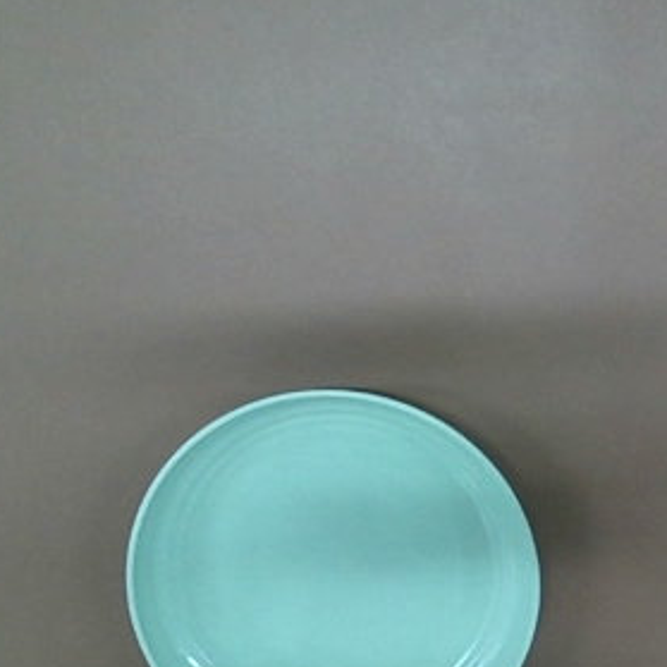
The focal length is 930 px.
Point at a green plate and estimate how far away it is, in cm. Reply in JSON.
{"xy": [333, 560], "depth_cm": 45.9}
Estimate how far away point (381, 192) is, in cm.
42.8
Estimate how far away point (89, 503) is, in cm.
45.6
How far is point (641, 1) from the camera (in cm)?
41.2
